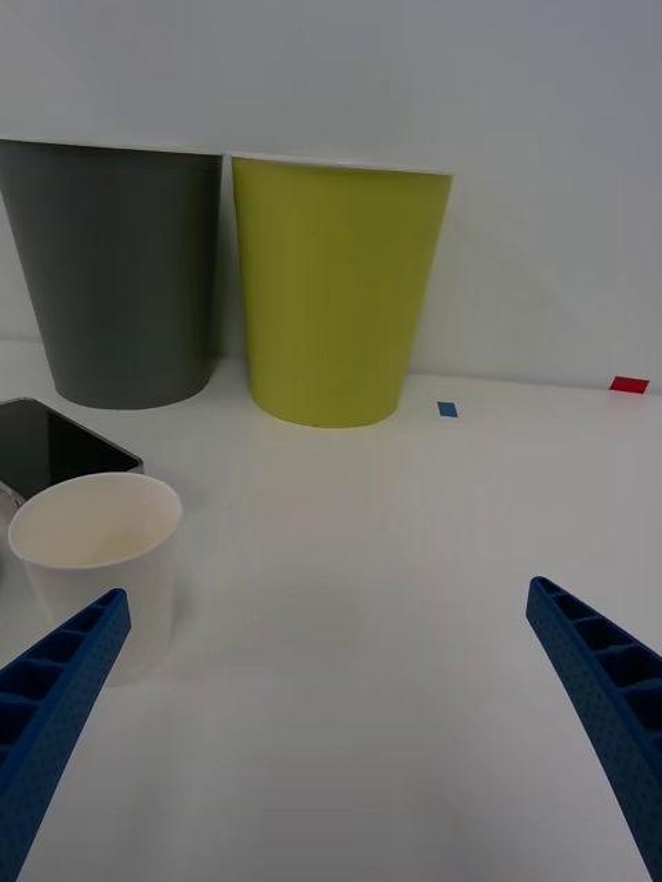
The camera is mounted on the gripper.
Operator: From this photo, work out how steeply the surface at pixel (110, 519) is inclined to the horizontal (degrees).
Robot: 83
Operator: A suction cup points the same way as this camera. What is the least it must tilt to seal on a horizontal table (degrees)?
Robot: 62
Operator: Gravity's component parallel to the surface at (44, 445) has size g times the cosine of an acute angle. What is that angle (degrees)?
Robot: 89
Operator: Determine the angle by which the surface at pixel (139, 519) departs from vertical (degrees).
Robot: 7
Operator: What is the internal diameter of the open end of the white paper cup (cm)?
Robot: 6.7
